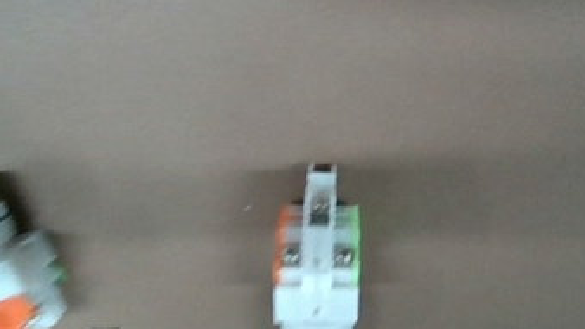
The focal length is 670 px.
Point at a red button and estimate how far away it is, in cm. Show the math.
Location: (319, 283)
Edges: (274, 276), (360, 276)
Apparent span = 360 - 274 = 86 px
True span ≈ 3.1 cm
Depth = focal length · true span / apparent span = 670 · 3.1 / 86 = 24.2 cm
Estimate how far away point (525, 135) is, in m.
0.264
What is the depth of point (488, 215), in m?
0.272
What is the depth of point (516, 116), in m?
0.261
